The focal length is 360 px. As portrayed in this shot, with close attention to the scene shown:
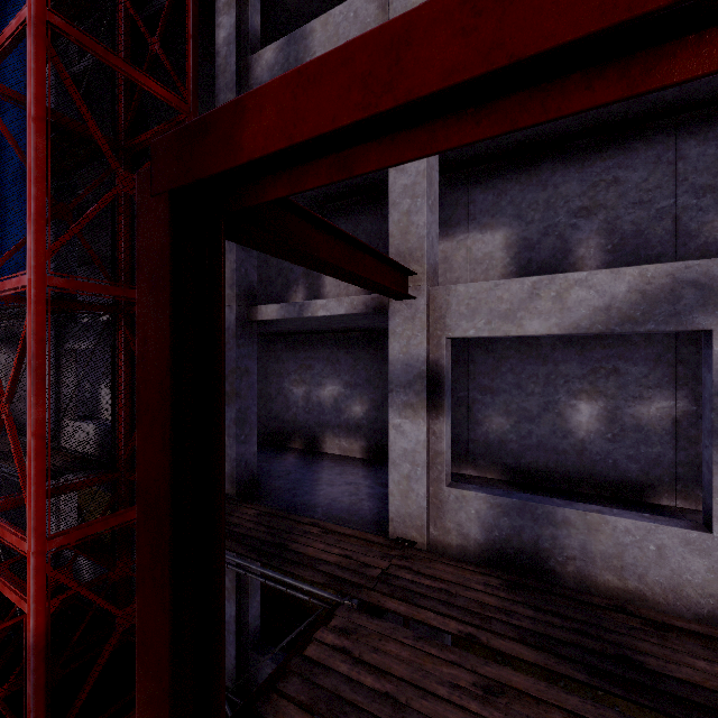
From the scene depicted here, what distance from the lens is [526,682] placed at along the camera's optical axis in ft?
9.67

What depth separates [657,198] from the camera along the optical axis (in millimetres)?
7227

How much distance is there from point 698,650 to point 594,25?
489cm

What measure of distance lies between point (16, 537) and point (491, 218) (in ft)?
36.2

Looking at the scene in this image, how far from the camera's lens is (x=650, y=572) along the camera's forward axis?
4133 millimetres

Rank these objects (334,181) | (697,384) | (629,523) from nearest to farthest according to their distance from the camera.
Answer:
(334,181) < (629,523) < (697,384)

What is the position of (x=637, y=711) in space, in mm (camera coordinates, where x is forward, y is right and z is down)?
(6668, 5178, 6553)

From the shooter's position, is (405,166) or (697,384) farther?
(697,384)

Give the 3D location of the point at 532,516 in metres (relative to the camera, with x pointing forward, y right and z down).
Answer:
(4.73, 2.29, 2.08)

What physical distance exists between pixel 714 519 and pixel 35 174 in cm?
977

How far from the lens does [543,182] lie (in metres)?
8.23

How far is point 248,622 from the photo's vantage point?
287 inches

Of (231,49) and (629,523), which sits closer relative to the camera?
(629,523)

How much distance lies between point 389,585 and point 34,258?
6670 millimetres

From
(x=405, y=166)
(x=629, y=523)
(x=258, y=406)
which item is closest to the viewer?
(x=629, y=523)

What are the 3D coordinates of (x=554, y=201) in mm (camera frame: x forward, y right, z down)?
(8117, 4426, -3564)

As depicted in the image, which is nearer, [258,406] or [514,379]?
[514,379]

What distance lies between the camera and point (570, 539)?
14.8ft

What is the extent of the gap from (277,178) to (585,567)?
17.8ft

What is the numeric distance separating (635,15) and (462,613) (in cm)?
456

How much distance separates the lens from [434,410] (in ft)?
17.7

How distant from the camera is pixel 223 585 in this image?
2.29m

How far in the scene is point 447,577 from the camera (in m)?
4.38
